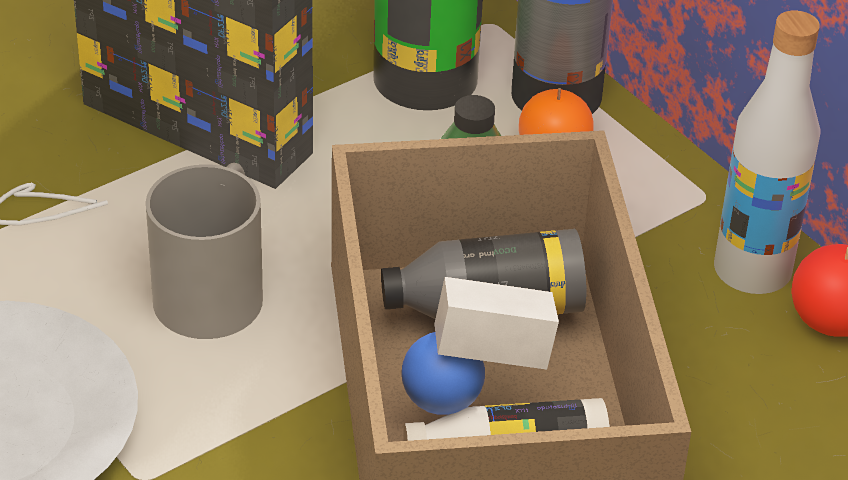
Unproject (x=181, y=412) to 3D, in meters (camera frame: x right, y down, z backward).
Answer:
(-0.171, 0.122, -1.521)

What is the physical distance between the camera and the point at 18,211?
65.89 inches

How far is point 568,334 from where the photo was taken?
1587mm

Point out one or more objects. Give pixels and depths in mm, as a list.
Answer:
- block [496, 323]: 1423 mm

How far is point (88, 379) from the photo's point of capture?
1.528m

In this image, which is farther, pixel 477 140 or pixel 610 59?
pixel 610 59

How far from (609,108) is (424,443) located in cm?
52.9

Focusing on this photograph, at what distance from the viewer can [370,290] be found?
1615 millimetres

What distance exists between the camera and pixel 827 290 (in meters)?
1.559

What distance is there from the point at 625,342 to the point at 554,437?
17.0 centimetres

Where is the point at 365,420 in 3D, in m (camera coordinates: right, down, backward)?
(-0.038, 0.117, -1.399)

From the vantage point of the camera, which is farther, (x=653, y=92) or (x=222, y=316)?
(x=653, y=92)

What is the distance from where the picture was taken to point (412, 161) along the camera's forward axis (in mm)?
1565

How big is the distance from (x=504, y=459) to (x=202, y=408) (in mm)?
268

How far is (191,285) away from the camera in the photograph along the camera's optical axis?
1.540 metres

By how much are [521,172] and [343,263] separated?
0.162m

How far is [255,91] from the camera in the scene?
5.400 feet

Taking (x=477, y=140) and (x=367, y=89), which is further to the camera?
(x=367, y=89)
